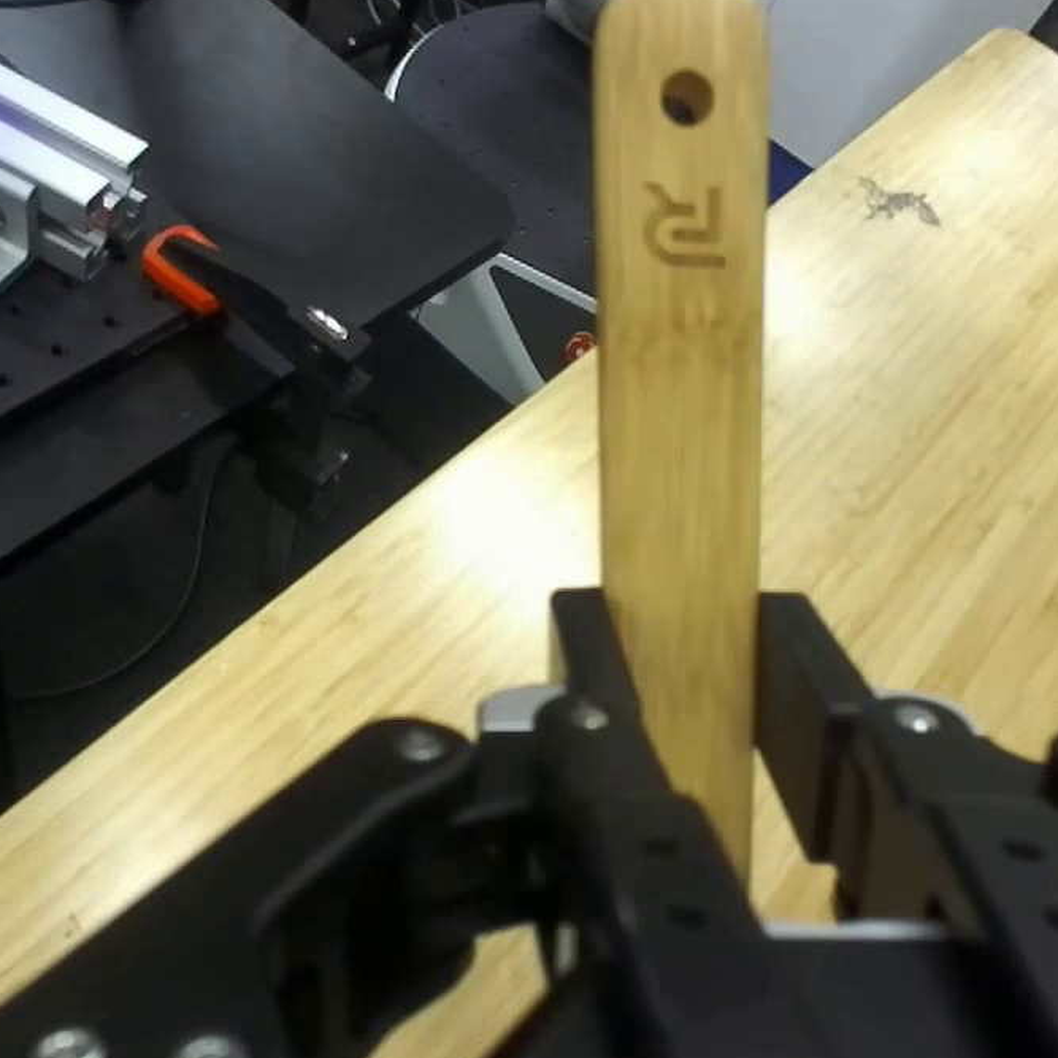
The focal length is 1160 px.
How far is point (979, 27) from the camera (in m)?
0.935
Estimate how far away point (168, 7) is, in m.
0.591
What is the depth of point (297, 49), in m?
0.601
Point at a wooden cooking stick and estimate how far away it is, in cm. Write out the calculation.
Position in the image: (682, 145)
Edge pixels: (600, 428), (760, 428)
Size in the image = 760 - 600 = 160 px
True size ≈ 2.1 cm
Depth = focal length · true size / size in the image = 1160 · 2.1 / 160 = 15.2 cm
